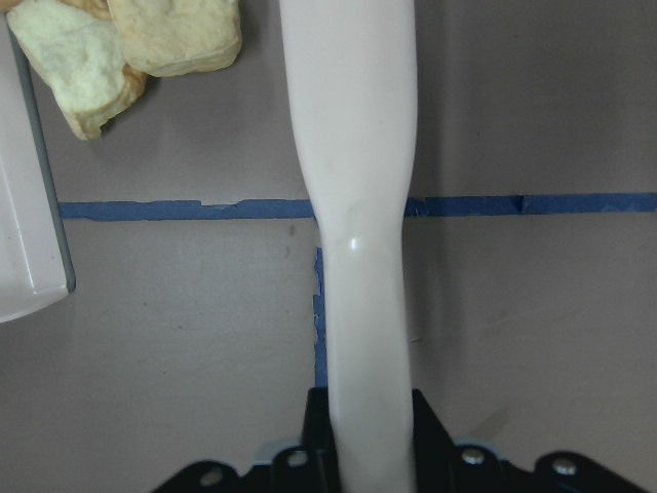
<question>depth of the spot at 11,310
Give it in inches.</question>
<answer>10.3 inches</answer>
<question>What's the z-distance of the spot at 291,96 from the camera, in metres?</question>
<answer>0.140 metres</answer>
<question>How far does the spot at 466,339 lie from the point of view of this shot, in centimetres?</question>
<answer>26.2 centimetres</answer>
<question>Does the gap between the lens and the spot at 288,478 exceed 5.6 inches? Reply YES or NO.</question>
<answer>NO</answer>
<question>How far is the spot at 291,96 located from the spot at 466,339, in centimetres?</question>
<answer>17.7 centimetres</answer>
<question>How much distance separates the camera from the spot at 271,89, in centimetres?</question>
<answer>24.1 centimetres</answer>
